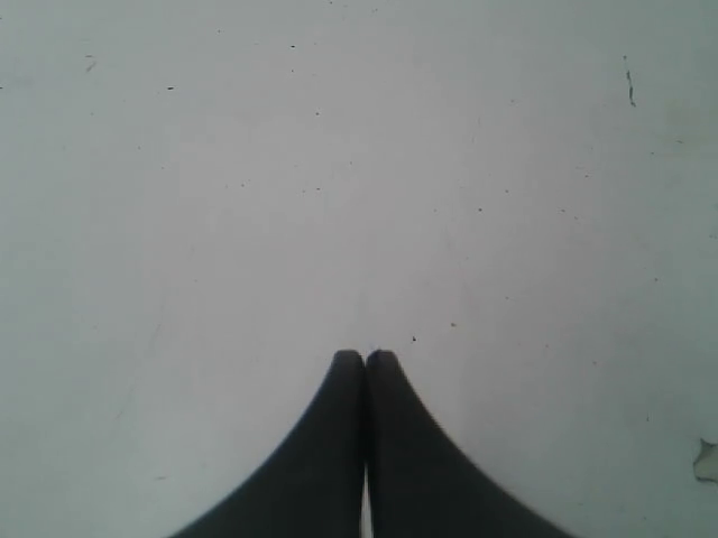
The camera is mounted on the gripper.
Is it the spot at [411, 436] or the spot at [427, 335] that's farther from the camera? spot at [427, 335]
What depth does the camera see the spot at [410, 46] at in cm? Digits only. 35.8
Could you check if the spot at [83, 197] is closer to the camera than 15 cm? no
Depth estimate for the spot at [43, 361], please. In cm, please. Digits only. 24.5
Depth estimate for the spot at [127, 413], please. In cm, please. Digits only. 23.3
